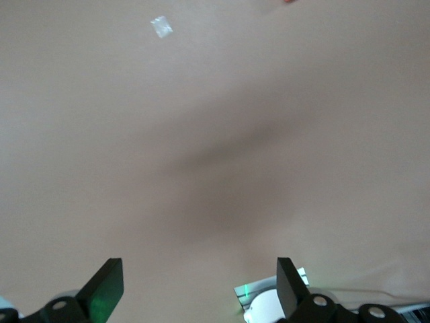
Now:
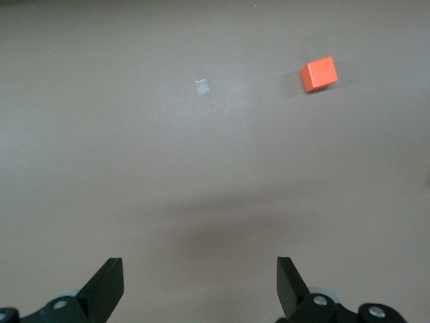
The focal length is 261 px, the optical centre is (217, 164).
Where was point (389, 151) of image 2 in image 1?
[391, 52]
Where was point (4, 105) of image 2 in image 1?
out of view
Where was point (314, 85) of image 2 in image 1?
out of view
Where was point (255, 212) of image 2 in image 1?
[253, 153]
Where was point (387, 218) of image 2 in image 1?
[392, 127]
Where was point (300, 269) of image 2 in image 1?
[308, 195]
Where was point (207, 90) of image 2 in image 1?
[169, 29]
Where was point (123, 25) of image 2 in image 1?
out of view
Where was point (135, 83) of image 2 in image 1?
[83, 41]
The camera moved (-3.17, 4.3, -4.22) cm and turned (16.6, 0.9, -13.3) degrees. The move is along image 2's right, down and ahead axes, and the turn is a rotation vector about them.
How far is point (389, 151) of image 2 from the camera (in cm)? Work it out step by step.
In image 1: (391, 52)
Lens distortion: small
With the camera's turn undone = (391, 52) rotated by (-16.6, -0.9, 13.3) degrees = (387, 172)
Parallax in y = 172 − 151 = 21 px
Pixels from centre = 172 − 164 = 8 px
Depth = (focal length × move down − pixels from centre × move ahead) ÷ parallax = (261 × 4.3 − 8 × (-4.22)) ÷ 21 = (1122.3 − (-33.76)) ÷ 21 = 1156.06 ÷ 21 = 55.1 cm
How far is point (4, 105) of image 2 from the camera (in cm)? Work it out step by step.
In image 1: out of view, so can't triangulate
Estimated depth ≈ 56.4 cm
